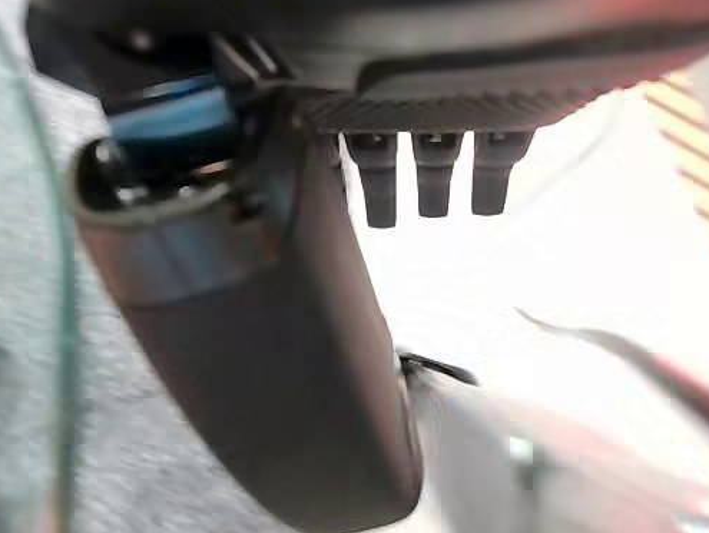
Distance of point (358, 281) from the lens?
I'd estimate 0.076 meters.
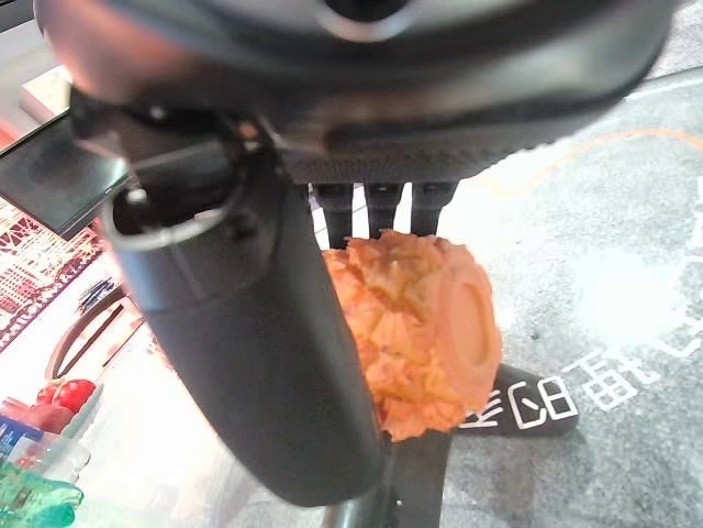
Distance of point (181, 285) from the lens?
I'd estimate 0.048 meters.
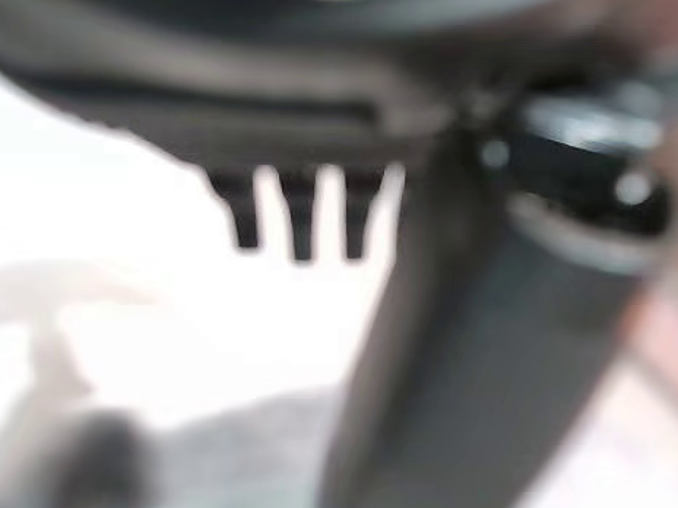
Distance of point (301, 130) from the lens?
I'd estimate 0.065 meters.
